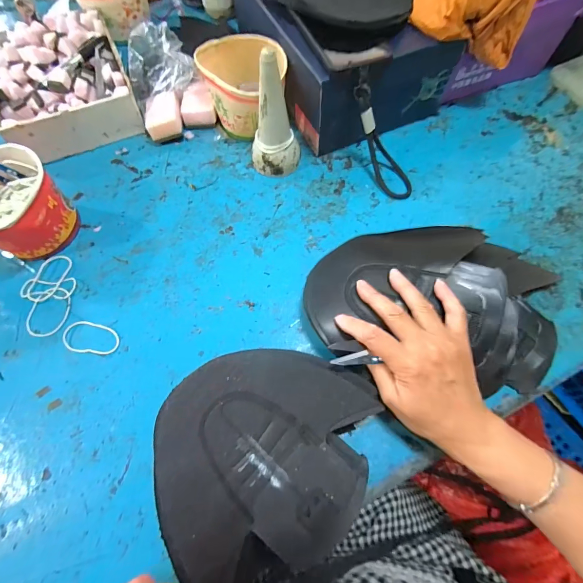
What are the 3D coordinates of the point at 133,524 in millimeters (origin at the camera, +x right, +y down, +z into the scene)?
(-145, 215, 300)

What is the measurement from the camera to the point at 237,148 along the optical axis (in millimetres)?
494

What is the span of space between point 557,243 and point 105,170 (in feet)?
2.060

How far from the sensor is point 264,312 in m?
0.383

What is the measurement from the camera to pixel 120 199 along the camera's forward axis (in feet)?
1.515

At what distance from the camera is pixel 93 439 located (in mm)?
331

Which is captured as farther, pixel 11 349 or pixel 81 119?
pixel 81 119

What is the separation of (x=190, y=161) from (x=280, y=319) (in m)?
0.286

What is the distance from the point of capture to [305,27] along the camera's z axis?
1.333ft

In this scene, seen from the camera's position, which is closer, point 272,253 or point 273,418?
point 273,418

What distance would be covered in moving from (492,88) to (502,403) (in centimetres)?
50.6

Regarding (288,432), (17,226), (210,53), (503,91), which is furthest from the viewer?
(503,91)

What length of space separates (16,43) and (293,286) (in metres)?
0.600

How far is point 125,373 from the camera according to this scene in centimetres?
35.8

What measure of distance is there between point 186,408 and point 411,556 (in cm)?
30.0

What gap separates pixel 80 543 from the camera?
0.964 ft

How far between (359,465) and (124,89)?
0.572 metres

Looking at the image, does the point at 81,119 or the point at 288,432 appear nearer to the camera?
the point at 288,432

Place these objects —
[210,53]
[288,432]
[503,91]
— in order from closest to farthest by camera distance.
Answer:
[288,432] → [210,53] → [503,91]

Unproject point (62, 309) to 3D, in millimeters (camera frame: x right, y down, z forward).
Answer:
(-274, 21, 390)

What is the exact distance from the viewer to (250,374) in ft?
1.011

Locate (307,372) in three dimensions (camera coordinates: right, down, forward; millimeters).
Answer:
(15, 75, 302)

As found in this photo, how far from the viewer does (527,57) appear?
51.8 centimetres
